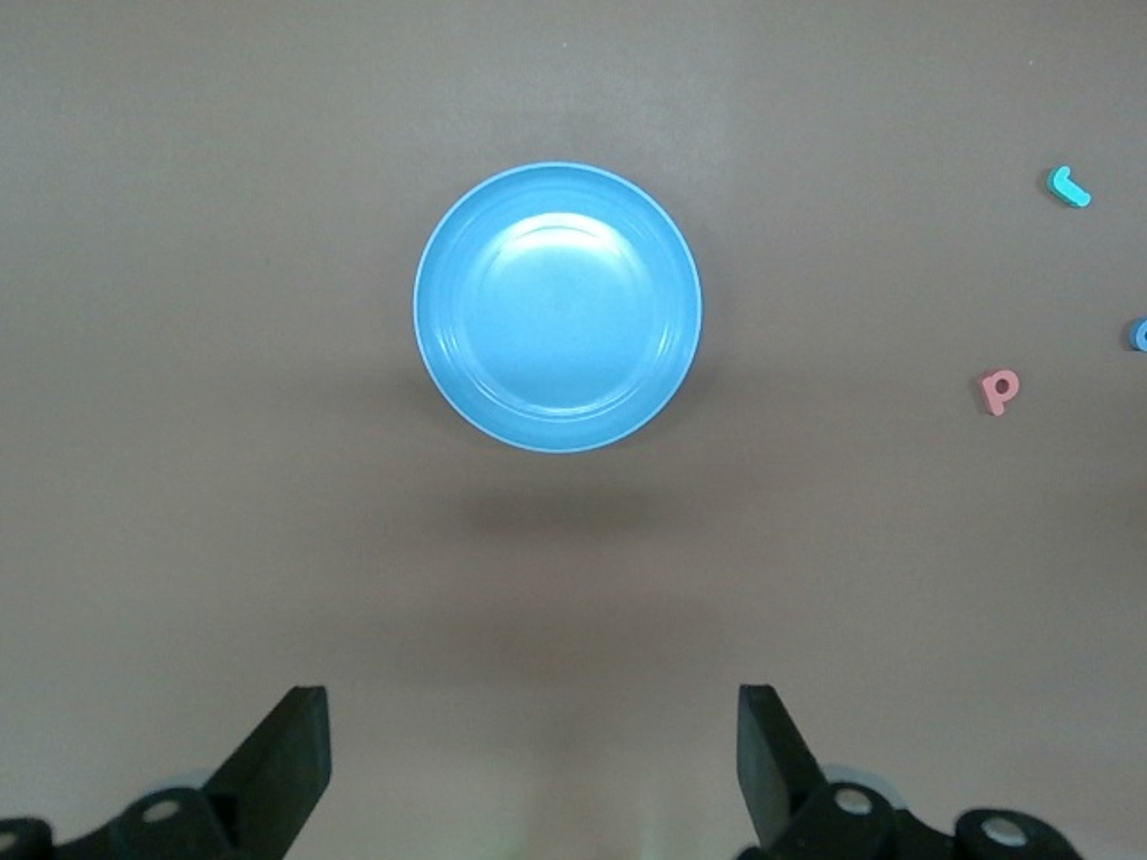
**Judging by the image, how wide do you think the blue plate is, in centimetres? Digits only.**
19.7

